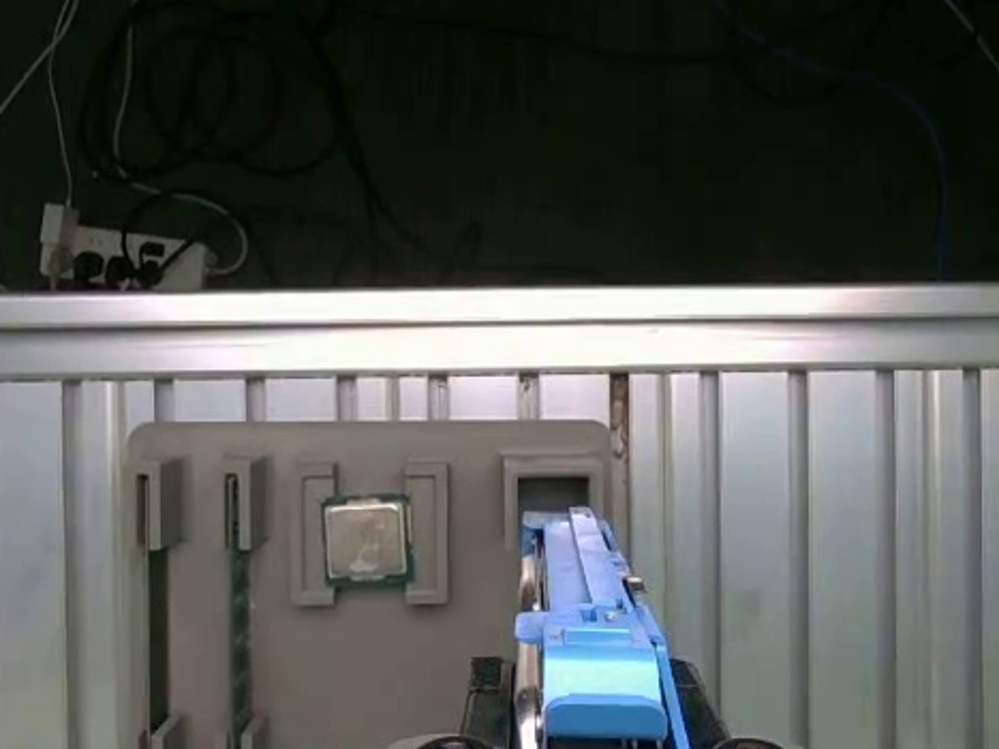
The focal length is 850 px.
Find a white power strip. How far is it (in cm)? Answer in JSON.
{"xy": [80, 255], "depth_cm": 115.7}
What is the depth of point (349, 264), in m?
1.192
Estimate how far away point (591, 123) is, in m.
1.204
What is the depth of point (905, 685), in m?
0.375
